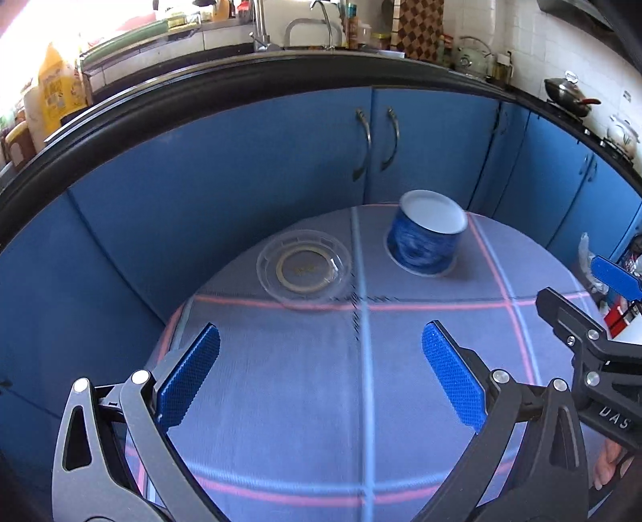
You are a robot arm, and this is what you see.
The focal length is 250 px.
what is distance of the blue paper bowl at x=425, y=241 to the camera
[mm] 212
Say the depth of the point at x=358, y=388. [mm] 165
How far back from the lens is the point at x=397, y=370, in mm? 173
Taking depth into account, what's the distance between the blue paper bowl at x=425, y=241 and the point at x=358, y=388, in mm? 139
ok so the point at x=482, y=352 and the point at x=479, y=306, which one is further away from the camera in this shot point at x=479, y=306
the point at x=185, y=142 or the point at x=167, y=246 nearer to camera point at x=185, y=142
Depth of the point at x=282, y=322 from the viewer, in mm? 202
